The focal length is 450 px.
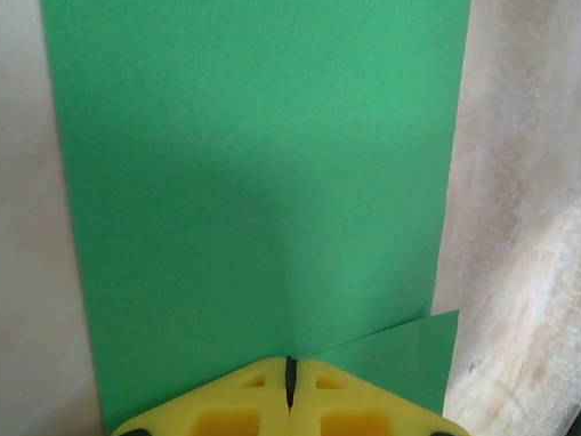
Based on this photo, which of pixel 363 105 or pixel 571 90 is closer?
pixel 363 105

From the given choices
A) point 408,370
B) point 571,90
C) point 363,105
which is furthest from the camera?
point 571,90

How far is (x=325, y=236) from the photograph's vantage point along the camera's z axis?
0.094 metres

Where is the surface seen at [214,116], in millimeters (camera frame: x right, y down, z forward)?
(-12, -15, 68)

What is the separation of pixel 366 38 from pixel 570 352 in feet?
1.064

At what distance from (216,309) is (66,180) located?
1.34 inches

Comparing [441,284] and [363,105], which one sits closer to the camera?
[363,105]

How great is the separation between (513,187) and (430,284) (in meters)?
0.056

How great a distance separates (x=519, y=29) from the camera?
0.433ft

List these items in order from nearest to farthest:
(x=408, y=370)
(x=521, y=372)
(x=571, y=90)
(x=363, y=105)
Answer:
(x=363, y=105), (x=408, y=370), (x=571, y=90), (x=521, y=372)

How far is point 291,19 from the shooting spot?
0.074 meters

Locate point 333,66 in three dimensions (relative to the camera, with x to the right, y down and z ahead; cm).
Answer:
(0.8, -2.8, 8.3)

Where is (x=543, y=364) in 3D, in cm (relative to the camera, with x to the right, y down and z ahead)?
(15.3, 8.9, 27.0)

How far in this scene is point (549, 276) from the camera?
0.744 feet

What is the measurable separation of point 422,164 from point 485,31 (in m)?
0.041

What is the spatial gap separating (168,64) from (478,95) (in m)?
0.095

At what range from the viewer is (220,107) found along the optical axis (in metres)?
0.068

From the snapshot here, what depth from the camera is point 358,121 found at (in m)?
0.092

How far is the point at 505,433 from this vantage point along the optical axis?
24.8 centimetres

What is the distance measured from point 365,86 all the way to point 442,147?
3.8 cm

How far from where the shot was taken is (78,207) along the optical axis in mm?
57

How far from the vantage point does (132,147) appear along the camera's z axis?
0.061 meters

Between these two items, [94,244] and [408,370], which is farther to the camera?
[408,370]
